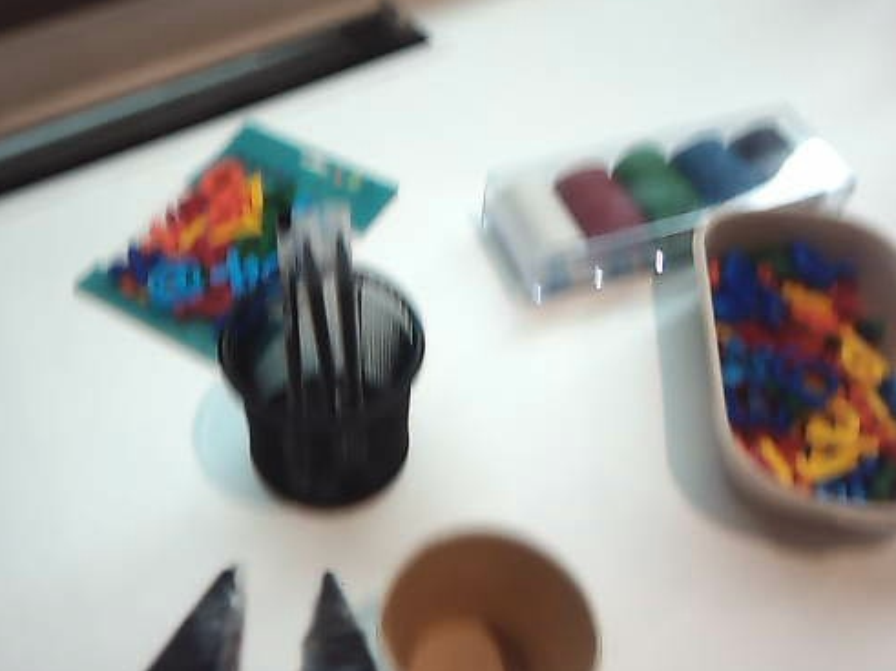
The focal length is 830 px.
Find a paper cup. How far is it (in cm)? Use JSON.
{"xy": [488, 628], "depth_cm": 36.6}
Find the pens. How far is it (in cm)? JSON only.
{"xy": [314, 312], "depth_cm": 37.4}
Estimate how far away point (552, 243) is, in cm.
47.1
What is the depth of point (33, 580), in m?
0.395
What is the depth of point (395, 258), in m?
0.516
